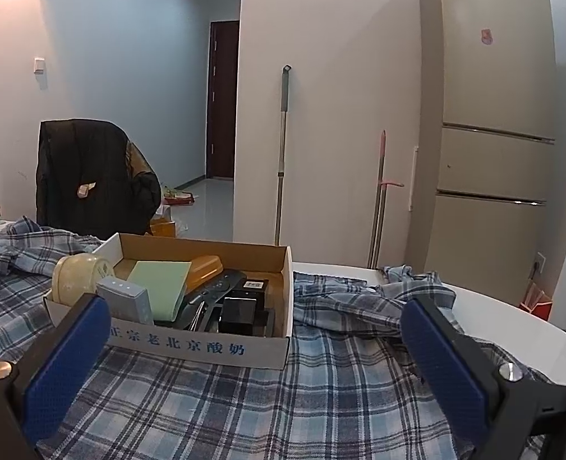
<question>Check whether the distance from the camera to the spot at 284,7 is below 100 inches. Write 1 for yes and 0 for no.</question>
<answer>1</answer>
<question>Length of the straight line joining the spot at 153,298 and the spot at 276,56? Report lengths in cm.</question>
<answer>158.6 centimetres.</answer>
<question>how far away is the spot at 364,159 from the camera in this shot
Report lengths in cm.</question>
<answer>166.6 centimetres.</answer>
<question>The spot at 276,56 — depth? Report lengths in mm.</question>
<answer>1600 millimetres.</answer>
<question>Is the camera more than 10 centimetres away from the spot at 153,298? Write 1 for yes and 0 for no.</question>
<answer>1</answer>
